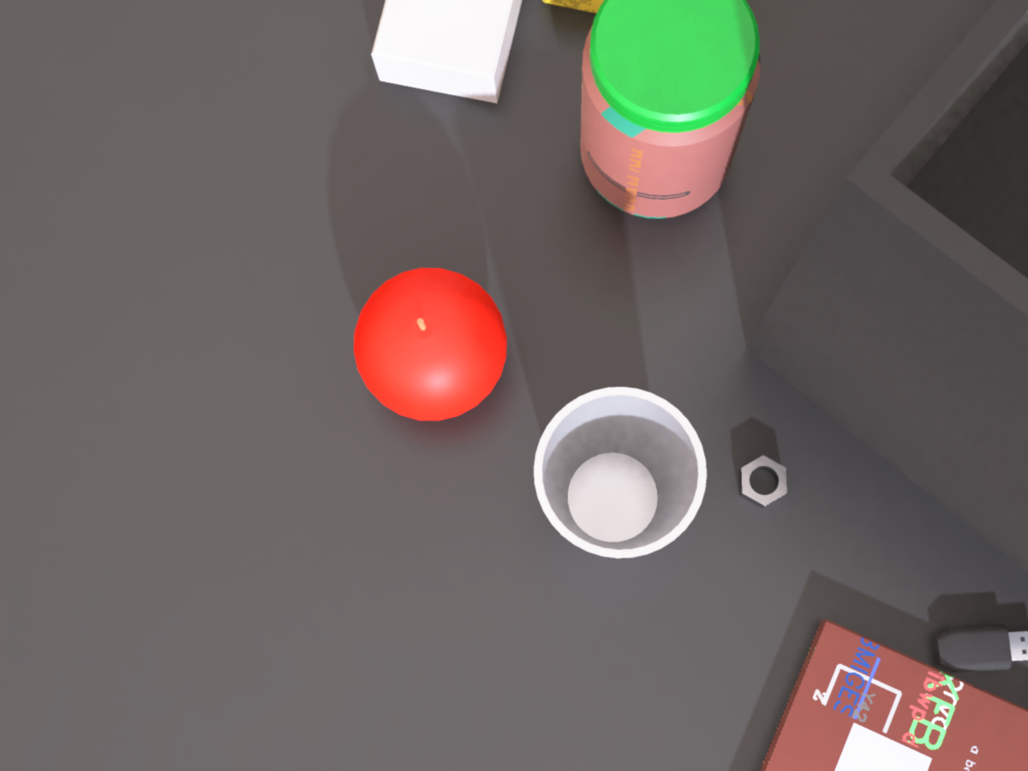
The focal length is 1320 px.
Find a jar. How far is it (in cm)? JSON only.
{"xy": [666, 100], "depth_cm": 50.2}
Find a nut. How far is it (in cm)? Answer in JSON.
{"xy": [771, 468], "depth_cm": 57.7}
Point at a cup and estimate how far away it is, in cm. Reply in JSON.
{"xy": [620, 472], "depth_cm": 58.5}
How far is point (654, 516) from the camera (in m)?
0.578
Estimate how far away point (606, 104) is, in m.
0.520
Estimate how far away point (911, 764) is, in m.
0.548
